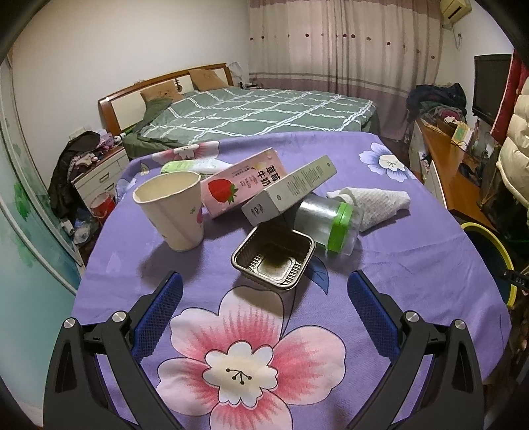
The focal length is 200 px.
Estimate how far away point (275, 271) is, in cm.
21.3
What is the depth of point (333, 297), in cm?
18.3
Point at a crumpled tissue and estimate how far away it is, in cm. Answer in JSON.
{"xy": [374, 202], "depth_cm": 24.2}
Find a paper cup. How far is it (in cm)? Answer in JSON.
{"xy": [172, 212], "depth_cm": 19.9}
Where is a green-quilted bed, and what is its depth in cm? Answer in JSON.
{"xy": [264, 109], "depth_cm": 142.8}
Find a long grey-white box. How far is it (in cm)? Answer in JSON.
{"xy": [291, 185], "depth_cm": 21.6}
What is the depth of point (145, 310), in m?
0.071
